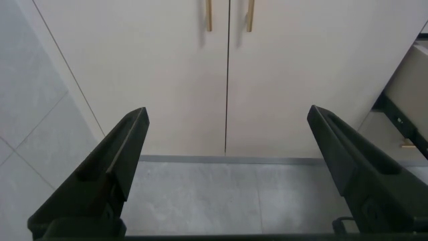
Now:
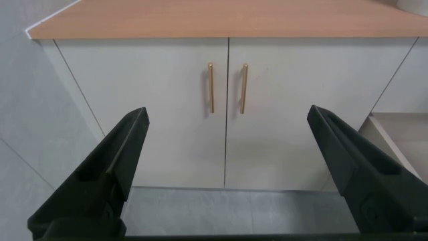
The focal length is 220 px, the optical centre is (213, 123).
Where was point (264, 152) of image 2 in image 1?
[275, 100]
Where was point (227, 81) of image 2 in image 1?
out of view
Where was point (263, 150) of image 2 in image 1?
[274, 97]
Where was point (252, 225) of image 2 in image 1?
[258, 200]
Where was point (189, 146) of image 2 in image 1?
[182, 93]
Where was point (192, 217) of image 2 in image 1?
[187, 190]
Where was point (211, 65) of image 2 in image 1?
out of view
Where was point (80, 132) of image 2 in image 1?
[42, 66]
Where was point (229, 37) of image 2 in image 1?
out of view
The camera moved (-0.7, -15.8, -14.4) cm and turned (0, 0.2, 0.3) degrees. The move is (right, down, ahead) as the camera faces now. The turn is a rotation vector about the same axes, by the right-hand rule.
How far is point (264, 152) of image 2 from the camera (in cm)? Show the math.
Match in image 1: (275, 100)
Lens distortion: small
Without the rotation = (275, 100) rotated by (0, -0.2, -0.3) degrees = (274, 100)
Parallax in y = 100 - 152 = -52 px
Pixels from centre = 100 - 123 = -23 px
Depth = (focal length × move down - pixels from centre × move ahead) / parallax = (220 × (-15.8) - (-23) × (-14.4)) / (-52) = (-3476 - 331.2) / (-52) = -3807.2 / (-52) = 73.2 cm
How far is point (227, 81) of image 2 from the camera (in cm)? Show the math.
Match in image 1: out of view, so can't triangulate
Depth by eye ≈ 54.1 cm
